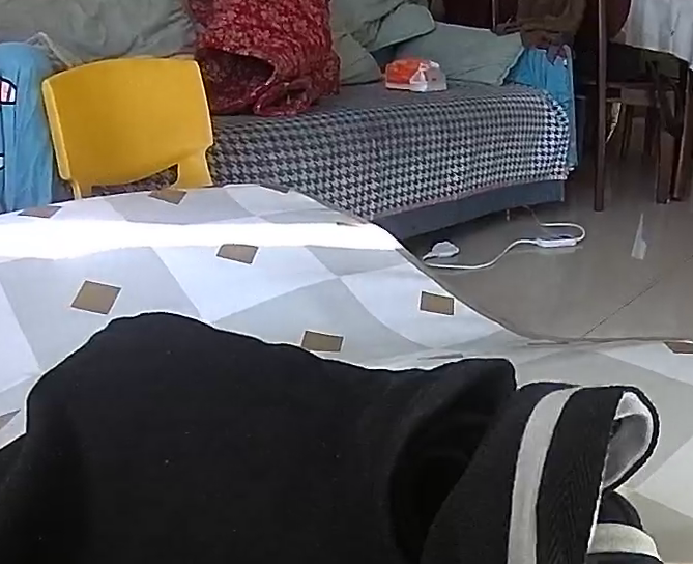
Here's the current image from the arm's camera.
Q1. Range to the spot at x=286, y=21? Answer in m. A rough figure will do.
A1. 1.65 m.

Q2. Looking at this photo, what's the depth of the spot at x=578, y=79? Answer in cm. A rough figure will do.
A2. 231 cm.

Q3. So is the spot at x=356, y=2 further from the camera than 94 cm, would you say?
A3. Yes.

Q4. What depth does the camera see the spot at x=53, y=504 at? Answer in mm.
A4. 190 mm.

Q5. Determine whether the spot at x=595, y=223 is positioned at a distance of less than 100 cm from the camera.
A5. No.

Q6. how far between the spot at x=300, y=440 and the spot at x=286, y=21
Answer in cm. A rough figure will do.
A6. 160 cm.

